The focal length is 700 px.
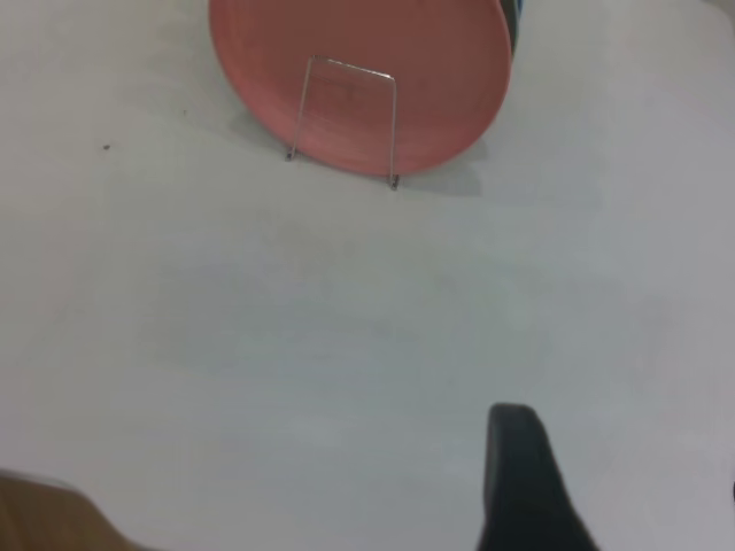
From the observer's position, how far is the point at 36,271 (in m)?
0.472

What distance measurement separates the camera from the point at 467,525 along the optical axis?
0.416 m

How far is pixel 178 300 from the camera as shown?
0.471 m

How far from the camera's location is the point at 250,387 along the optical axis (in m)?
0.445

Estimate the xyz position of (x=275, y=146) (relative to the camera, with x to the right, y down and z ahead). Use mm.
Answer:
(-67, -105, 544)

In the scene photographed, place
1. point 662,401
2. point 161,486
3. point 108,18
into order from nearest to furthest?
point 161,486
point 662,401
point 108,18

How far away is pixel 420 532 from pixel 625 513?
127 millimetres

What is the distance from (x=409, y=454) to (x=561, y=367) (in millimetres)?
122

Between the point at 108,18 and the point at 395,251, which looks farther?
the point at 108,18

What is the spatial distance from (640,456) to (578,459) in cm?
4.1

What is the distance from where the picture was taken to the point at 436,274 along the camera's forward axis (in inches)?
19.69

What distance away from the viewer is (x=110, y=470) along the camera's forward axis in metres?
0.412

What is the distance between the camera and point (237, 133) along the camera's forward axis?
0.547m

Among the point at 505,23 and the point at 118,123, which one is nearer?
the point at 505,23

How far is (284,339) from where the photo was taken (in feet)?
1.523

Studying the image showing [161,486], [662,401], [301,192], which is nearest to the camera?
[161,486]

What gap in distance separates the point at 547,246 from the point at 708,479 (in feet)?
0.616

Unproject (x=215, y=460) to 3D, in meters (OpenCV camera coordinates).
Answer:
(-0.088, 0.108, 0.421)

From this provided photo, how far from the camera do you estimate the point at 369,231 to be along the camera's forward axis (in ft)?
1.685

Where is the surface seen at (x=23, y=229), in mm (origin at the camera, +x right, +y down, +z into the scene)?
(-233, -36, 487)

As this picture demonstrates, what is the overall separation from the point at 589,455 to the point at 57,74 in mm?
486

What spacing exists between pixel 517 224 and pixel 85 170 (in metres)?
0.323

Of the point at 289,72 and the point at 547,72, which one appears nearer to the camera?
the point at 289,72
